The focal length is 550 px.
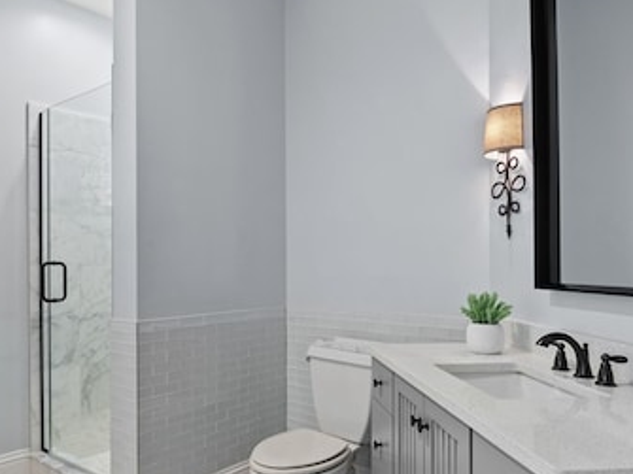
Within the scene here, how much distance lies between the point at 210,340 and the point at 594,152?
173 centimetres

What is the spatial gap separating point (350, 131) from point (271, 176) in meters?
0.48

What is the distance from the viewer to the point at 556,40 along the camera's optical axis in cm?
196

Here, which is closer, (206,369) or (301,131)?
(206,369)

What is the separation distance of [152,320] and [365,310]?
102cm

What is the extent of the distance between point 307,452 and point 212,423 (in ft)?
2.01

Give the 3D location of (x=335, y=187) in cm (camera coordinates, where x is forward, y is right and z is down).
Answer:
(285, 9, -25)

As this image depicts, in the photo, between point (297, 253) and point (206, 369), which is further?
point (297, 253)

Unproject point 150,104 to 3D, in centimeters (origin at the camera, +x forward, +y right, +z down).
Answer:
(232, -71, -56)

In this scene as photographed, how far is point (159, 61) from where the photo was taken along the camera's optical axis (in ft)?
7.78

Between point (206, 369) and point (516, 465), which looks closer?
point (516, 465)

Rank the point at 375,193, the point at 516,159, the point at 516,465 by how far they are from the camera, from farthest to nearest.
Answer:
1. the point at 375,193
2. the point at 516,159
3. the point at 516,465

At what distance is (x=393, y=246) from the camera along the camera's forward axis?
2.62 m

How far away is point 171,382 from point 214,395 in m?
0.28

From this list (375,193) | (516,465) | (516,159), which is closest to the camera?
(516,465)

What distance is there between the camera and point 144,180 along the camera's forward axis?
7.52 feet

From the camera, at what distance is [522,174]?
2.14 metres

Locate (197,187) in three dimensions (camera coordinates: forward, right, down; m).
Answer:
(2.53, -0.55, -0.23)

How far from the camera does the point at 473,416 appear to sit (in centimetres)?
120

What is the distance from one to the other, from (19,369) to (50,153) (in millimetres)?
1154

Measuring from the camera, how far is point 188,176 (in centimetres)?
248

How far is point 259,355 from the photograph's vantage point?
9.20 feet

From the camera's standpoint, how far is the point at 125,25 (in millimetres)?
2298
